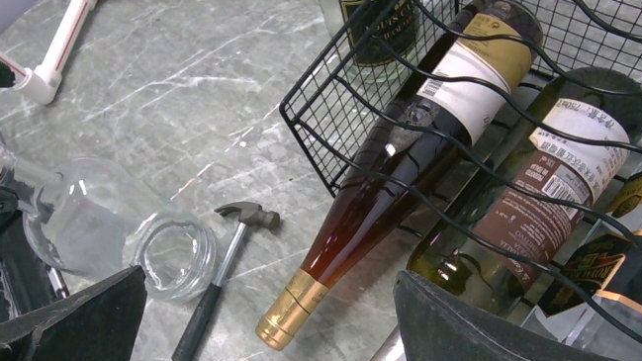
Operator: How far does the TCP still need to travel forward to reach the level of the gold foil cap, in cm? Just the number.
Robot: 9.2
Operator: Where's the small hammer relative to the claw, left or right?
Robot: left
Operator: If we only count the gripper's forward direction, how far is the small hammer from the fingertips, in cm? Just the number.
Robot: 19.0
